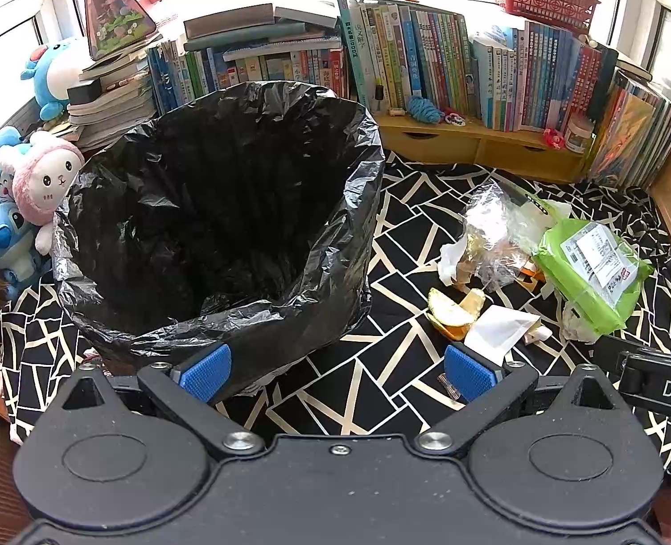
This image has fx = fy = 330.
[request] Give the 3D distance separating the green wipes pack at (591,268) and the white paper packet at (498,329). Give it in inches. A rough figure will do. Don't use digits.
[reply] eight inches
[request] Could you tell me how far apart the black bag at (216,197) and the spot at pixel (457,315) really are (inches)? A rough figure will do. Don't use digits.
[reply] thirteen inches
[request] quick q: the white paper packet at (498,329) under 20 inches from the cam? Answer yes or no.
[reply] yes
